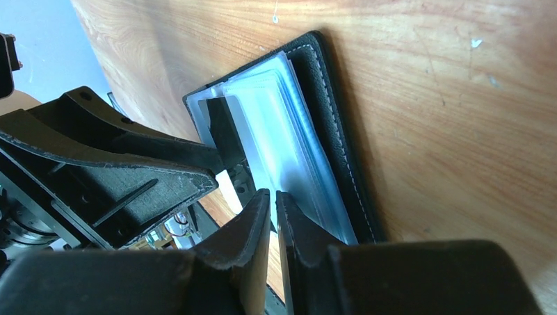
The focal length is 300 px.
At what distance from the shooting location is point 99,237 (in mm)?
180

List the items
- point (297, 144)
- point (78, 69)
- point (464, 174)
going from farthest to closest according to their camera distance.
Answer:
1. point (78, 69)
2. point (297, 144)
3. point (464, 174)

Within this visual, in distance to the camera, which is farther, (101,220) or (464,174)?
(101,220)

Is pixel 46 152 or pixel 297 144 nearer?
pixel 297 144

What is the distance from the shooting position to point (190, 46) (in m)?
0.182

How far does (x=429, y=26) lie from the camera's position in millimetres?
68

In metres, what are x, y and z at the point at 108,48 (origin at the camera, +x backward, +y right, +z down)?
(-0.414, -0.238, -0.152)

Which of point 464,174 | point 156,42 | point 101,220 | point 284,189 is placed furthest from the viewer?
point 156,42

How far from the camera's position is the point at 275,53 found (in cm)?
11.2

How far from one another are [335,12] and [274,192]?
89mm

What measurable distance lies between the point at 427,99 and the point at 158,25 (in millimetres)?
198

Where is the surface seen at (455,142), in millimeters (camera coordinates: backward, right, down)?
(-75, 45, -4)

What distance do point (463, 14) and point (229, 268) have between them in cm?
6.8

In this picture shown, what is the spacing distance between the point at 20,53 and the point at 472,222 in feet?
2.305

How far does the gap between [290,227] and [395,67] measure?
58mm

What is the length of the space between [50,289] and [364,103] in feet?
0.283

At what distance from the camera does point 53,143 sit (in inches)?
6.50

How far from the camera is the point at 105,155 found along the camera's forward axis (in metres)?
0.173

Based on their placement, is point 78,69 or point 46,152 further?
point 78,69

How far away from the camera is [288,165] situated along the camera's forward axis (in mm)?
127

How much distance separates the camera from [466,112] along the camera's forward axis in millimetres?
70

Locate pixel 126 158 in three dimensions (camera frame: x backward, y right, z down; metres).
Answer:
(-0.174, -0.089, 0.001)

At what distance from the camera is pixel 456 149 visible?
76 millimetres
